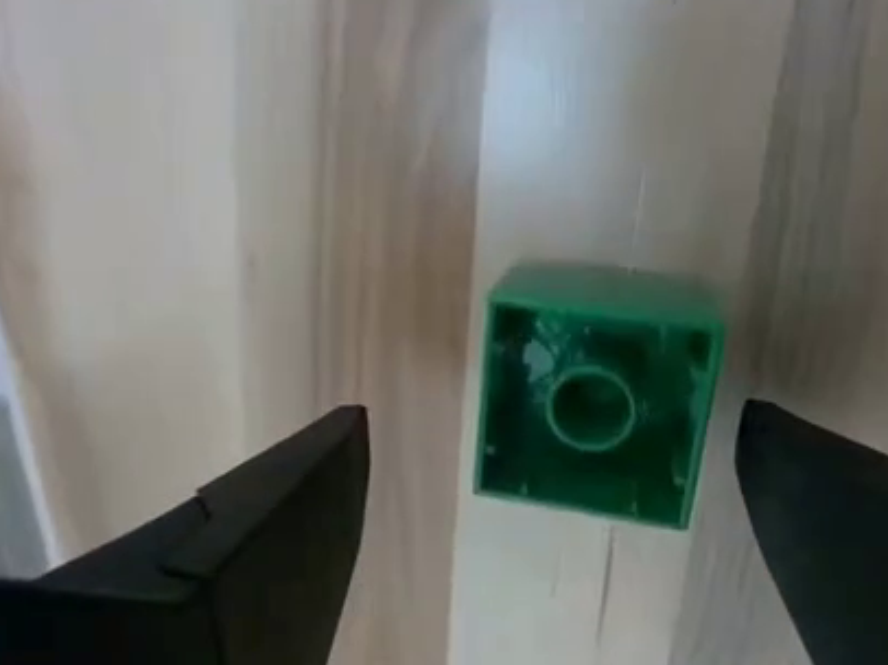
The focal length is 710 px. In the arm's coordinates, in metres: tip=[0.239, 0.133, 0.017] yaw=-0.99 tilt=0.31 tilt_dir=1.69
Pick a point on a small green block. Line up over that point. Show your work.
Small green block: pixel (596, 392)
Spot straight below the gripper: (550, 440)
Gap right in the picture ≈ 0.007 m
Gap up in the picture ≈ 0.011 m
Picture right, in the arm's axes = (cos(yaw), sin(yaw)) = (cos(-0.99), sin(-0.99)) = (0.549, -0.836)
Picture up, in the arm's axes = (-sin(yaw), cos(yaw)) = (0.836, 0.549)
Move = gap right × picture right + gap up × picture up = 0.007 × (0.549, -0.836) + 0.011 × (0.836, 0.549) = (0.013, 0.000) m
Target = tip + move = (0.239, 0.133) + (0.013, 0.000) = (0.252, 0.133) m
Length of the move = √(0.013² + 0.000²) = 0.013 m
Lined up before moving (within 0.02 m)? 0.013 < 0.02, so yes
